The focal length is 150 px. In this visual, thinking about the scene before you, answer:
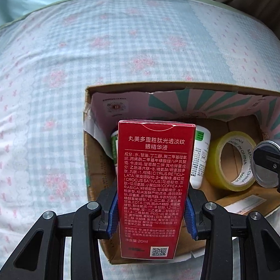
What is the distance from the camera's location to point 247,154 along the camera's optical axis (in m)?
0.219

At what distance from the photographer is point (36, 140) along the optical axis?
22.1 centimetres

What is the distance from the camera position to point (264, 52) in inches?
12.73

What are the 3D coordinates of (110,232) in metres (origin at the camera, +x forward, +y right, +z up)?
(0.071, -0.016, -0.049)

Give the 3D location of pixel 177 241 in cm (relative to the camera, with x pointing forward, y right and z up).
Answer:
(9.0, 2.5, -7.2)

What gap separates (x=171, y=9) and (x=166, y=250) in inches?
20.43

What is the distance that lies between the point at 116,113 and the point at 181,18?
354 millimetres

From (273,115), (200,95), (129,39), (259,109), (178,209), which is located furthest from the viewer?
(129,39)

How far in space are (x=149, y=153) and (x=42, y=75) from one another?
297 millimetres

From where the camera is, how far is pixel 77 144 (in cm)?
22.5

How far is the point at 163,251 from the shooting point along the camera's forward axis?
3.59 inches

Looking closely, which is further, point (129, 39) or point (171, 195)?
point (129, 39)

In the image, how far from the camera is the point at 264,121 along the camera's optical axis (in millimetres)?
231

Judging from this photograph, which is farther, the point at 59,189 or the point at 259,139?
the point at 259,139

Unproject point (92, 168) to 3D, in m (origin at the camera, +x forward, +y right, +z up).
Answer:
(0.134, -0.043, -0.025)

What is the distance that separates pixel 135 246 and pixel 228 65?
1.243 ft

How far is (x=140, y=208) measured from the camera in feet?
0.288

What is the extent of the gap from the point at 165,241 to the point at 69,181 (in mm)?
174

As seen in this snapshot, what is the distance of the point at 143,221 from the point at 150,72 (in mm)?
246

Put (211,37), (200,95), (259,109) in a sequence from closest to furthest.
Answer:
(200,95)
(259,109)
(211,37)

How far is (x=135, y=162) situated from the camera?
3.30 inches

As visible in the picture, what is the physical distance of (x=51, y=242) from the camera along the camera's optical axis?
5.2 cm

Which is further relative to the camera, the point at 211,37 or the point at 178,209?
the point at 211,37
